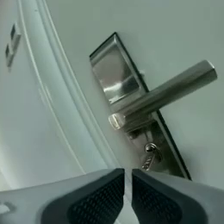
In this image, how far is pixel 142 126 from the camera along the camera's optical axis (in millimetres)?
194

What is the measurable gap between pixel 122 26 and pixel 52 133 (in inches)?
13.41

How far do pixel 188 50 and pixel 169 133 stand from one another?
0.12 m

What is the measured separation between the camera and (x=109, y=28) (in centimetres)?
19.1

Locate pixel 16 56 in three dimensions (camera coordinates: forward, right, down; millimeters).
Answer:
(426, -373, -206)

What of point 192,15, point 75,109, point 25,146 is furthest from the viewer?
point 25,146

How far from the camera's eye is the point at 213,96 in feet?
0.44

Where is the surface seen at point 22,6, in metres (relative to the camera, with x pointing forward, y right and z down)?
(0.310, -0.304, -0.333)

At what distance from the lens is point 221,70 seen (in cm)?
11.8

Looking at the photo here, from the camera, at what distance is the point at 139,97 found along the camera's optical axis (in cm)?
17.9

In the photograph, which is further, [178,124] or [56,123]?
[56,123]

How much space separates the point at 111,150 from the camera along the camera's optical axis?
0.26m

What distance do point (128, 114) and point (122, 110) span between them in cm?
1.3

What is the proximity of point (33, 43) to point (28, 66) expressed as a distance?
9.4 centimetres

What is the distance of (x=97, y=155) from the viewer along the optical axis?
0.912 feet

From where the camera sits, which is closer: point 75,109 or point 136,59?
point 136,59

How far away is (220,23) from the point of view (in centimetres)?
10.2
